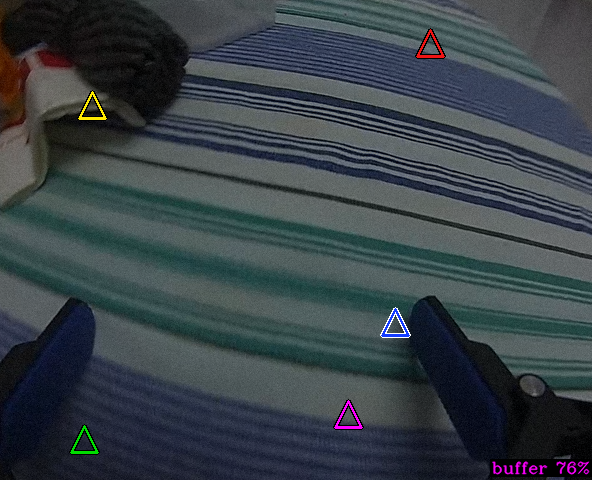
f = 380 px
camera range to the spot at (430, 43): 8.3 inches
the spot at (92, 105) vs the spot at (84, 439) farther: the spot at (92, 105)
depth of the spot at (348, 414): 4.1 inches
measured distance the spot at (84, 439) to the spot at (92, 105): 4.7 inches
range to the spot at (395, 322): 4.8 inches
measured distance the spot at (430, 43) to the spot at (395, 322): 7.3 inches
